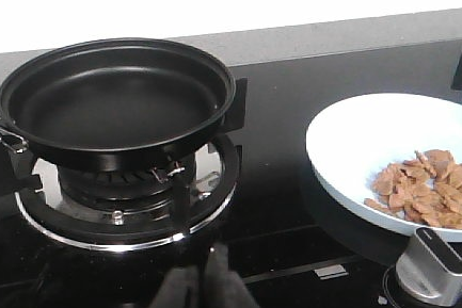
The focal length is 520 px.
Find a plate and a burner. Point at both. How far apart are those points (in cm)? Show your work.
Plate: at (363, 132), depth ≈ 46.7 cm
Burner: at (99, 217), depth ≈ 37.3 cm
Gap in the image plane ≈ 22.7 cm
Depth gap = 46.7 - 37.3 = 9.4 cm
Distance = sqrt(gap in the image plane^2 + depth gap^2) = sqrt(22.7^2 + 9.4^2) = 24.6 cm
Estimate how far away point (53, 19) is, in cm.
60.6
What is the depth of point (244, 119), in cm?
49.9
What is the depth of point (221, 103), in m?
0.372
